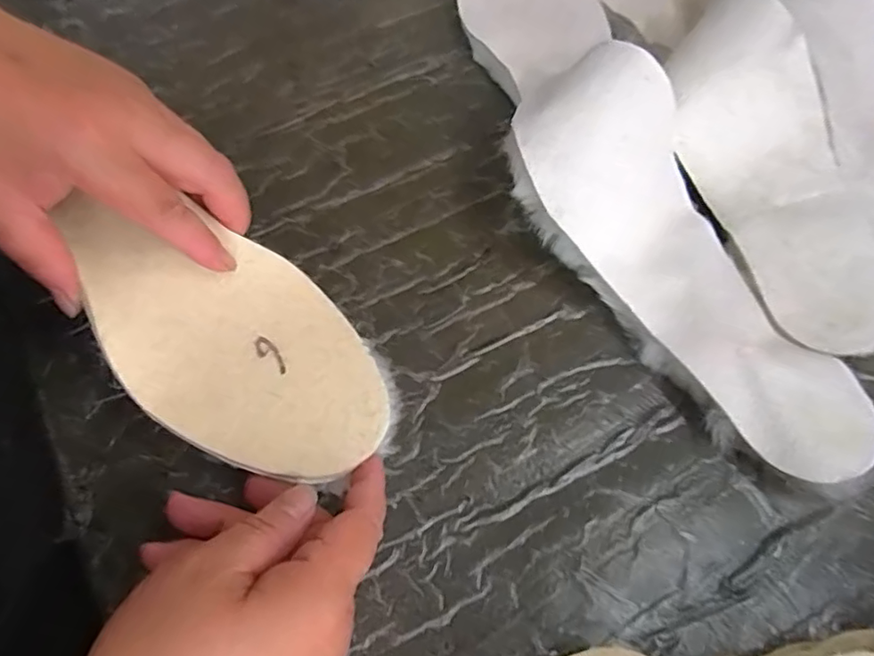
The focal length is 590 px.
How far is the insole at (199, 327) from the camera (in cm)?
27.8
